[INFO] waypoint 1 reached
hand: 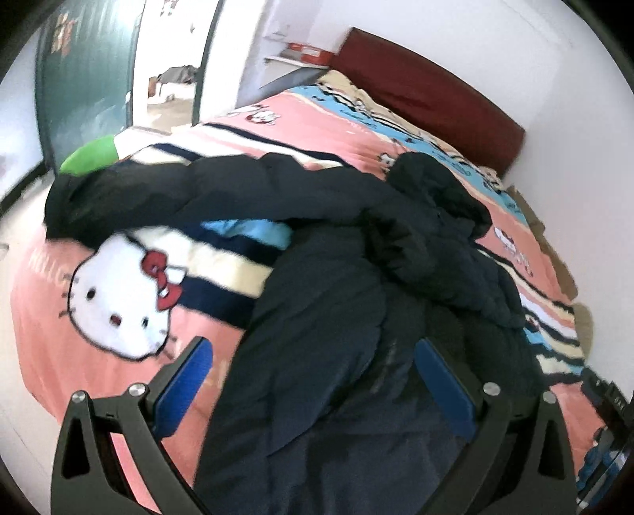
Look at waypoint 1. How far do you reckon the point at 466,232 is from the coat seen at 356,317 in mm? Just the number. 434
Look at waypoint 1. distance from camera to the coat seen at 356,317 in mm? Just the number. 232
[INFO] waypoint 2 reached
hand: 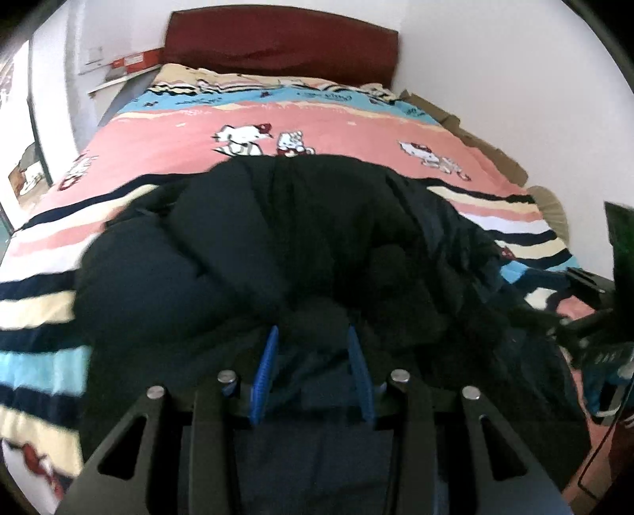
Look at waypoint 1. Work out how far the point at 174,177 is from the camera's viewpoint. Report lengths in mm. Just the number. 267
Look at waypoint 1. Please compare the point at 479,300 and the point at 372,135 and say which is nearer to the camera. point at 479,300
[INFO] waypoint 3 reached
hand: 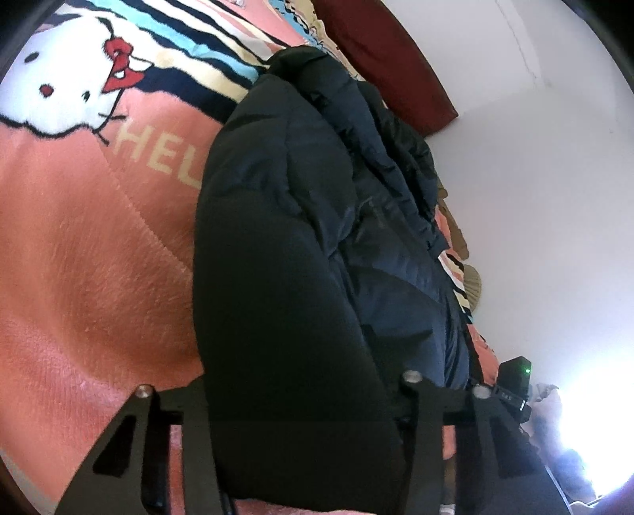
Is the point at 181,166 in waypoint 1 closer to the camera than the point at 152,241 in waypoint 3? No
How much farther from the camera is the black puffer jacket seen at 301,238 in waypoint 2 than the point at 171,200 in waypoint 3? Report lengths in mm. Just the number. 68
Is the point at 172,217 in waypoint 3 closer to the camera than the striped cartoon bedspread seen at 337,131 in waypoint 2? Yes
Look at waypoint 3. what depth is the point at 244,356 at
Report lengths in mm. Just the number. 68
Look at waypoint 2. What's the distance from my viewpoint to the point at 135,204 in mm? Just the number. 221
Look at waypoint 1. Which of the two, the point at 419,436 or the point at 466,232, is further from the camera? point at 466,232
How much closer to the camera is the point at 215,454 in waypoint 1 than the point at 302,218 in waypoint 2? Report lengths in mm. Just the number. 66
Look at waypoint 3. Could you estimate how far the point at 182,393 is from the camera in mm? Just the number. 68
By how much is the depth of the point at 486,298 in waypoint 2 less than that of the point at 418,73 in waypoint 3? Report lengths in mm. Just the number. 966
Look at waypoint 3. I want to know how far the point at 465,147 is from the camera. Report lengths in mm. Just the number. 1365
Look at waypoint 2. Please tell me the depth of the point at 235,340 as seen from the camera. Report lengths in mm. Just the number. 140
